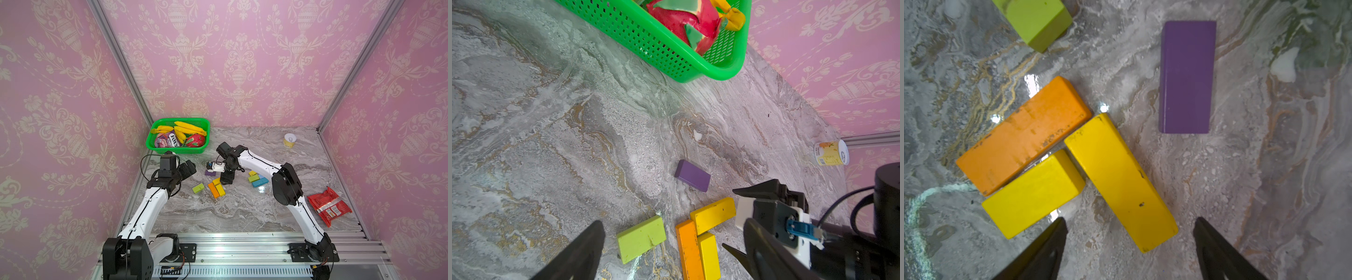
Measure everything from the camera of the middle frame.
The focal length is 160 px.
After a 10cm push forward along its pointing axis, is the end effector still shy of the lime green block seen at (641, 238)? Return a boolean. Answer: False
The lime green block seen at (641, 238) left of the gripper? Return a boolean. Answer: True
